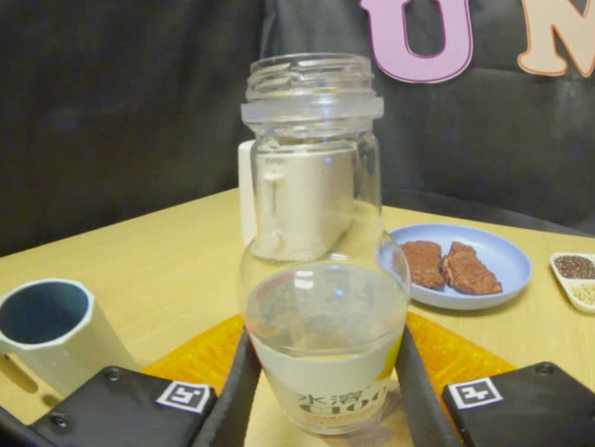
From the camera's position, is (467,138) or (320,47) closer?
(467,138)

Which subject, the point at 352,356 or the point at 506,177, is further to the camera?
the point at 506,177

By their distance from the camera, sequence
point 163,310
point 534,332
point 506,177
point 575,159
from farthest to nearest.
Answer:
1. point 506,177
2. point 575,159
3. point 163,310
4. point 534,332

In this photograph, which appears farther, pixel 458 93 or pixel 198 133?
pixel 198 133

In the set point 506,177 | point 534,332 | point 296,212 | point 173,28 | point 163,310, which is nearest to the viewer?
point 296,212

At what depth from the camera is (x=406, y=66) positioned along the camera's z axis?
25.95 inches

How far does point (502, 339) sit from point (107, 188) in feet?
3.14

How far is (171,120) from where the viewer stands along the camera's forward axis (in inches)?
34.51

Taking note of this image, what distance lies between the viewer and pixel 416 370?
0.09 metres

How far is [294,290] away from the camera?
9.4 centimetres

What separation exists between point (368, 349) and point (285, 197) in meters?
0.07

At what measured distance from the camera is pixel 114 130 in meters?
0.74

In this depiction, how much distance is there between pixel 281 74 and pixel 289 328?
9.0 cm

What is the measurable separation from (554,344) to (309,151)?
31.6 cm

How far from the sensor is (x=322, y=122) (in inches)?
3.16

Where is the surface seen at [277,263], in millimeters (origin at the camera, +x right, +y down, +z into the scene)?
(-6, 15, 98)

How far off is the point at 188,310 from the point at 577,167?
2.564 ft

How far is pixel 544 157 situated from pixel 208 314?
0.72 metres

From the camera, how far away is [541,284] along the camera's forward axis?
29.1 centimetres

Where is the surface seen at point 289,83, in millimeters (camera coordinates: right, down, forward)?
(-3, -45, 79)

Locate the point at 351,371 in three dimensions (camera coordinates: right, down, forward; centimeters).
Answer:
(1.8, 6.2, 9.8)

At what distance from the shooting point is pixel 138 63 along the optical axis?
2.342 feet

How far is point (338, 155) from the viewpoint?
85mm
